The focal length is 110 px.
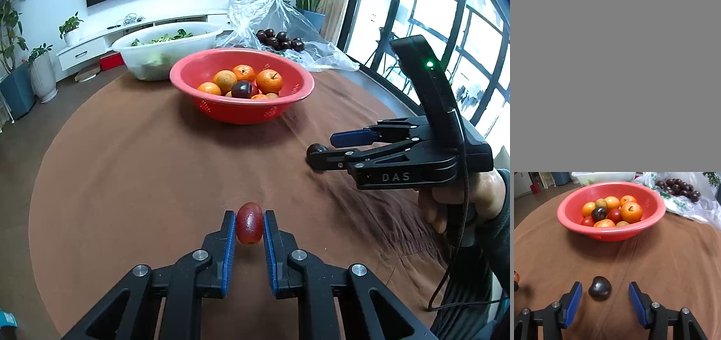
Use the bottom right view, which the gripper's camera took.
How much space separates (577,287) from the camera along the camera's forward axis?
0.331 ft

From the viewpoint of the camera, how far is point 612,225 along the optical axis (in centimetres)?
16.9

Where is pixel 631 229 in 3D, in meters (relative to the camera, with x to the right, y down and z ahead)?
(0.016, -0.030, 0.121)

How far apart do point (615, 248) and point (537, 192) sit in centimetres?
316.7

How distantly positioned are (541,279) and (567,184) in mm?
2496

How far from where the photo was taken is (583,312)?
0.121 m

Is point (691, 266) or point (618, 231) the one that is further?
point (691, 266)

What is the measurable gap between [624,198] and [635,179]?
11.2 cm

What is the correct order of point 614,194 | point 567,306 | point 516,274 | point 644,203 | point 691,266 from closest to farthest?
point 567,306 < point 516,274 < point 691,266 < point 644,203 < point 614,194

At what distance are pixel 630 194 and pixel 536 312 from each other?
27.4cm

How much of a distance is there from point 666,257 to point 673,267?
0.020 m

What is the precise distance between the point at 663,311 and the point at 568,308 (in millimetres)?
74

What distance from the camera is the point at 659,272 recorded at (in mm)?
153

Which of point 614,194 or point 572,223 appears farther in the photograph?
point 614,194

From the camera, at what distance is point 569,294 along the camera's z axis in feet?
0.289

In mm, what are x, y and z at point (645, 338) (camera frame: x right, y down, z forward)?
(38, 101, 102)

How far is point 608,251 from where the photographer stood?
175 millimetres

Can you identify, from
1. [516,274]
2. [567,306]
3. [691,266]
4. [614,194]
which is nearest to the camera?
[567,306]

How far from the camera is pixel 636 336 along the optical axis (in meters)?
0.104

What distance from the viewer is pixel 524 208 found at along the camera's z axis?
146.3 cm

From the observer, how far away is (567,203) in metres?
0.177

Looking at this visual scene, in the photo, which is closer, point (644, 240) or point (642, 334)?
point (642, 334)

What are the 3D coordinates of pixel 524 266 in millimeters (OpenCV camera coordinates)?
(-189, 21, 159)
